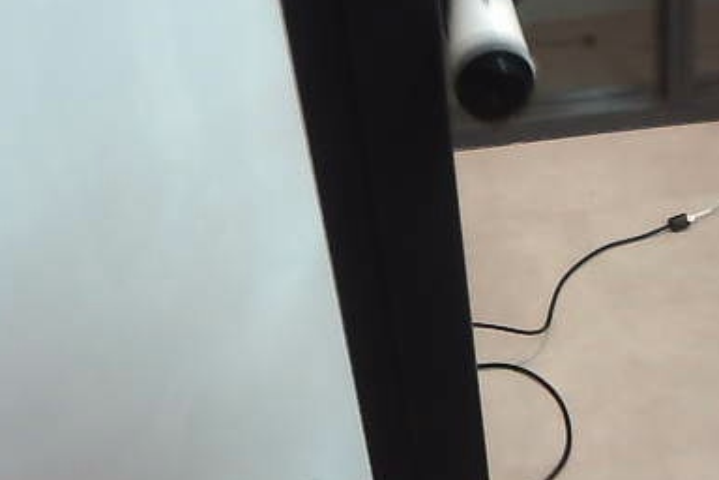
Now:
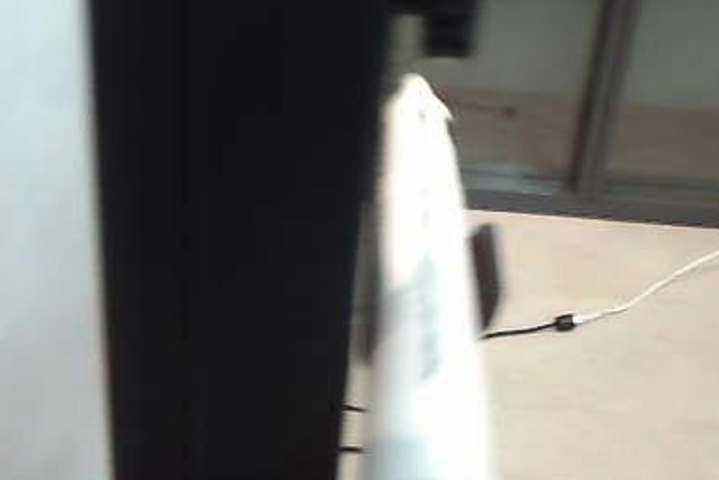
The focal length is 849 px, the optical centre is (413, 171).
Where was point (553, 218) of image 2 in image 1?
[651, 131]
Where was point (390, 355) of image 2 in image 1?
[463, 1]
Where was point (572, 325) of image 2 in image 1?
[686, 223]
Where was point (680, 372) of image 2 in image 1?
out of view
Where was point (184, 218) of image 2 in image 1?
out of view
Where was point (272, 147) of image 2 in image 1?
out of view
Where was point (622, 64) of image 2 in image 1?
out of view
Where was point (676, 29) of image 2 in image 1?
out of view
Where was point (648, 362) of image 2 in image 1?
out of view
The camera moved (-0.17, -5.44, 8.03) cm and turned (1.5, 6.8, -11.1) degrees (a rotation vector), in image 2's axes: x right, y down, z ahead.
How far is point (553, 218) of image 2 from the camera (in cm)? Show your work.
Same point in image 1: (651, 131)
Lens distortion: small
With the camera's turn undone = (651, 131) rotated by (-1.5, -6.8, 11.1) degrees = (547, 190)
Shift in y = 190 - 218 = -28 px
Pixels from centre = 190 - 171 = 19 px
Depth = (focal length * move down - pixels from centre * move ahead) / shift = (849 * (-5.44) - 19 * 8.03) / (-28) = (-4618.56 - 152.57) / (-28) = -4771.13 / (-28) = 170.4 cm
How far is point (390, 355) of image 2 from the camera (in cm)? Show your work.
Same point in image 1: (463, 1)
Lens distortion: small
With the camera's turn undone = (463, 1) rotated by (-1.5, -6.8, 11.1) degrees = (392, 27)
Shift in y = 27 - 355 = -328 px
Pixels from centre = 27 - 171 = -144 px
Depth = (focal length * move down - pixels from centre * move ahead) / shift = (849 * (-5.44) - (-144) * 8.03) / (-328) = (-4618.56 - (-1156.32)) / (-328) = -3462.24 / (-328) = 10.6 cm
